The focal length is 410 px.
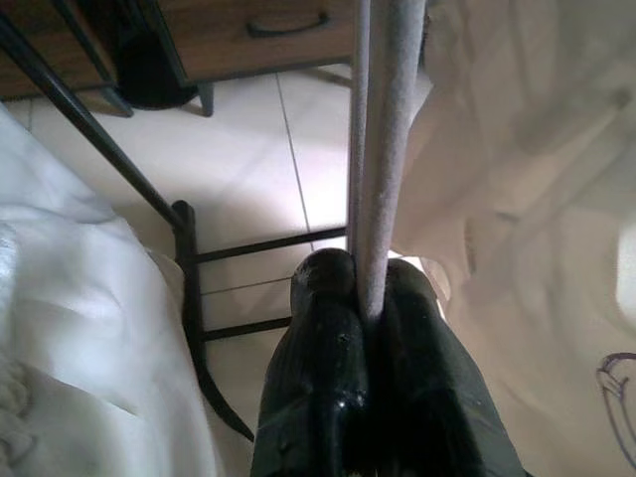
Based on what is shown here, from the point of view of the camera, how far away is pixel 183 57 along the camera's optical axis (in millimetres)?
680

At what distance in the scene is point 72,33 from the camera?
617mm

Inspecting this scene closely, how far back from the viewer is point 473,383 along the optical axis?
0.201ft

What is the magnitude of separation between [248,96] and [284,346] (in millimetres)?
898

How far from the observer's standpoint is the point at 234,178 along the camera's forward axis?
0.84 m

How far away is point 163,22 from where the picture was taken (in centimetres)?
60.4

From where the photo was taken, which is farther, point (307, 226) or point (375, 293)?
point (307, 226)

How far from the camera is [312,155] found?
0.85 metres

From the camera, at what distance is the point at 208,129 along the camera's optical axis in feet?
2.85

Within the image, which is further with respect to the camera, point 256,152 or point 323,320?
point 256,152

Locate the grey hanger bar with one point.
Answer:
[383, 148]

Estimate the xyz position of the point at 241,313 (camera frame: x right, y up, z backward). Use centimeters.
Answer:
(-15.0, -14.4, -77.6)

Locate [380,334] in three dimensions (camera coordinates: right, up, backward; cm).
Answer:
(1.1, -1.7, -7.1)

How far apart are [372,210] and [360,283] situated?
0.048ft

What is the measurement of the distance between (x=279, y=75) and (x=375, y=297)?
92.6 cm

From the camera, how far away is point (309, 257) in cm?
8.8

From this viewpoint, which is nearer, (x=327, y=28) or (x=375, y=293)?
(x=375, y=293)

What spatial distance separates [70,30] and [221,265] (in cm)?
45.4
